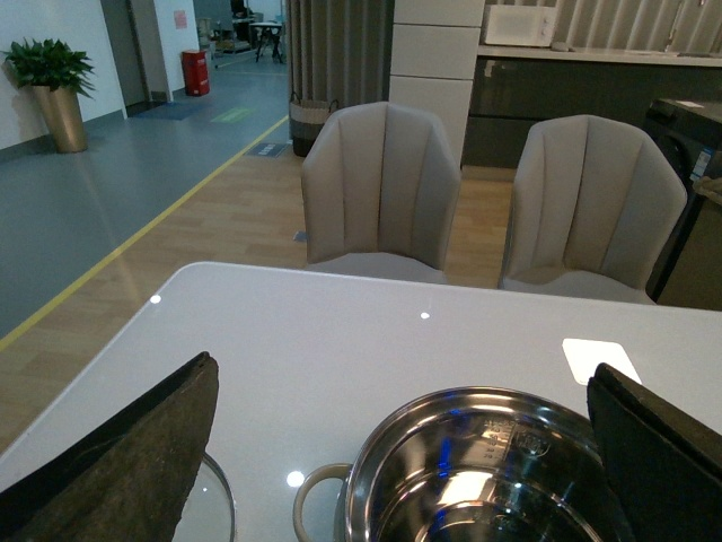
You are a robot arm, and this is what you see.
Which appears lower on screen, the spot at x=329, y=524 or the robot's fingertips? the spot at x=329, y=524
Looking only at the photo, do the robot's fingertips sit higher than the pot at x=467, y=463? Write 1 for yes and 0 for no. 1
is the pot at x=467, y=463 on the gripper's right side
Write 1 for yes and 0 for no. 1
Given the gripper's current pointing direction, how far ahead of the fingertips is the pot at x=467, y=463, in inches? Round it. 7 inches
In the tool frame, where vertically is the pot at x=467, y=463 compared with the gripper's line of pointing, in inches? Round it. down: 11 inches
